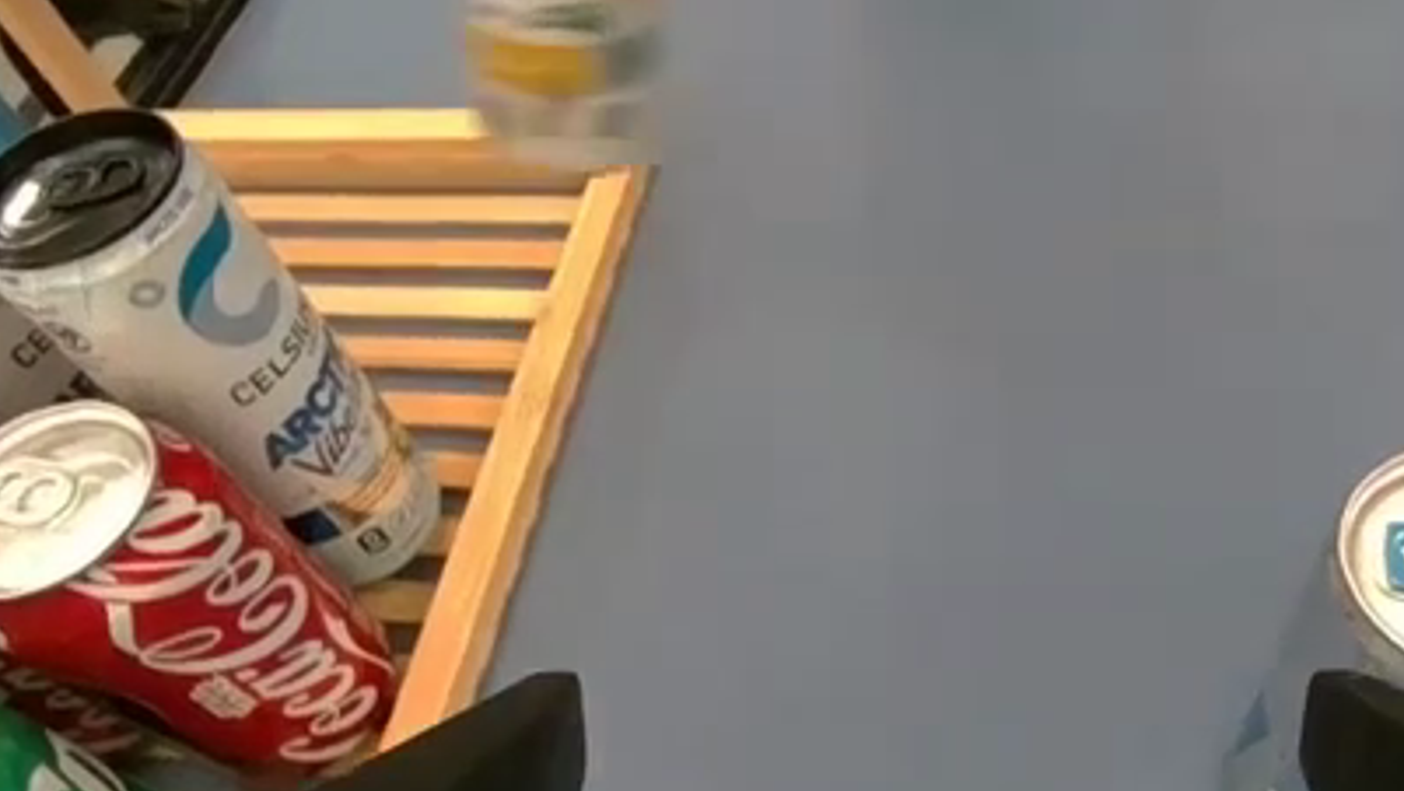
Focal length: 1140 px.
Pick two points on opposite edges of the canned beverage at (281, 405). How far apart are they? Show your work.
True size ≈ 14.7 cm
Endpoints: (23, 147), (421, 546)
Apparent size = sqrt((421 - 23)^2 + (546 - 147)^2) = 564 px
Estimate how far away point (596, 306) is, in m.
0.42
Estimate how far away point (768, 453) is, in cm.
39.5
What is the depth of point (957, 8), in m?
0.53
